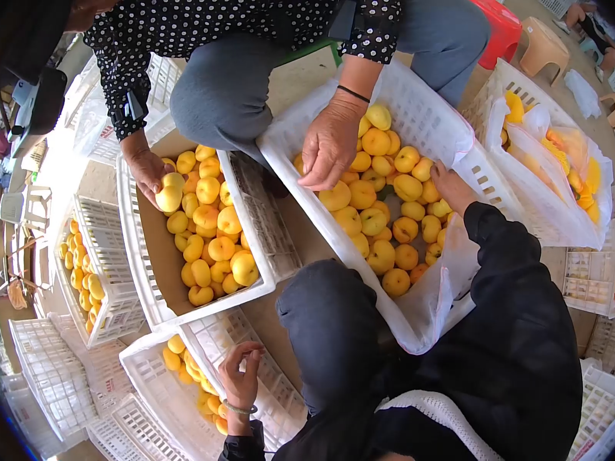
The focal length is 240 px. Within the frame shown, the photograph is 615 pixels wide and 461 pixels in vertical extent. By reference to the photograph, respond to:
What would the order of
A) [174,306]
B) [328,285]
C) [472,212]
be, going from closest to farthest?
[328,285] → [472,212] → [174,306]

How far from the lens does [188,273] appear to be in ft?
1.941

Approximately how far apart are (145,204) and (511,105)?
1.045 metres

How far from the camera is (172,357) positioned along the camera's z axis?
1.799 ft

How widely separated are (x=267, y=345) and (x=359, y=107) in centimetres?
72.5

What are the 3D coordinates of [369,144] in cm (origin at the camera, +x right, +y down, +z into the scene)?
(15.5, -21.9, 55.8)

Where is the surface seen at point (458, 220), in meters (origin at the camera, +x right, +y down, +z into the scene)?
(0.346, -0.025, 0.464)

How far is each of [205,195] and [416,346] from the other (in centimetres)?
60.4

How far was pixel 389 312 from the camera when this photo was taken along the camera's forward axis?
1.156 feet

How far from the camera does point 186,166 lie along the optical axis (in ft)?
2.085

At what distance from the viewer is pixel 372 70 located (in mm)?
273

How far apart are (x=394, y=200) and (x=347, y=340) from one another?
462mm

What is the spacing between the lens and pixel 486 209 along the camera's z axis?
1.078 ft

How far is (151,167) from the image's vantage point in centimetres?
38.6

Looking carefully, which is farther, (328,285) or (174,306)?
(174,306)

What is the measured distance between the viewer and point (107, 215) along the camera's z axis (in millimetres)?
711

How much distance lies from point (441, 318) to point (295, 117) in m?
0.454

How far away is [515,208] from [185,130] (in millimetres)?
566

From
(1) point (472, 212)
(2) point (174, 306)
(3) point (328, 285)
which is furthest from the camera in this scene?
(2) point (174, 306)

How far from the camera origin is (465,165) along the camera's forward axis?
40.3 centimetres

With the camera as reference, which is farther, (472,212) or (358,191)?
(358,191)

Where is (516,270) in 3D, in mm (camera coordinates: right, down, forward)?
(273, 51, 214)
